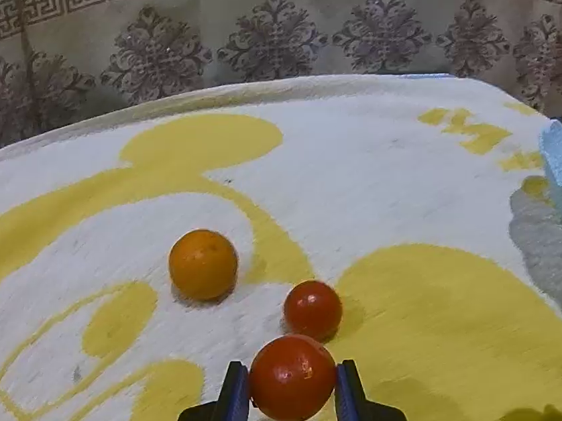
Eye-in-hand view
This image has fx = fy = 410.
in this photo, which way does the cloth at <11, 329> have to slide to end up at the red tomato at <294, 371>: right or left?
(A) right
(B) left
A

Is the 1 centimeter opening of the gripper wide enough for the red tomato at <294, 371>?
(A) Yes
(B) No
B

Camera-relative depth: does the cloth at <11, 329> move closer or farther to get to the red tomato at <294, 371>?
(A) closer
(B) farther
A

